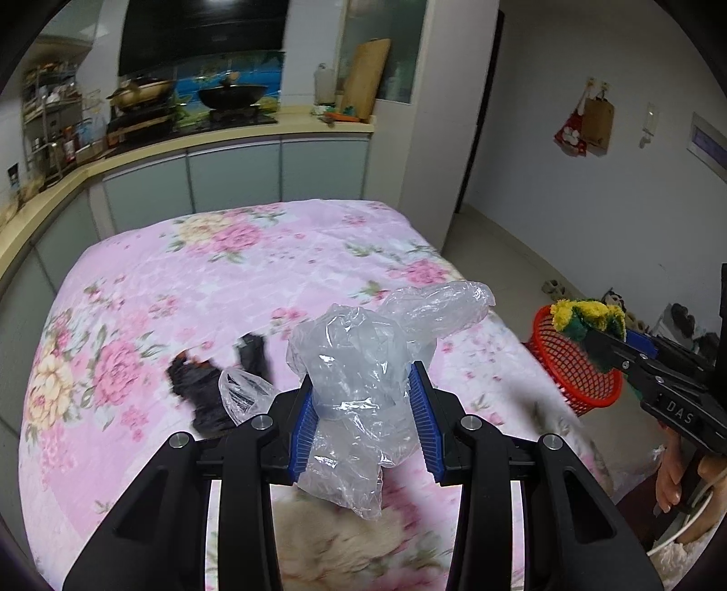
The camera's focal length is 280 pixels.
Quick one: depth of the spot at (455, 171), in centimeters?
102.9
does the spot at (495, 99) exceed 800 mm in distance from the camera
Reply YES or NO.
YES
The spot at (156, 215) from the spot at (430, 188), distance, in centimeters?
109.5
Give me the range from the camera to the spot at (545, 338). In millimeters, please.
457
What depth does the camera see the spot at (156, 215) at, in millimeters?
831
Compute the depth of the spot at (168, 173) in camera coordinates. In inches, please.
30.0
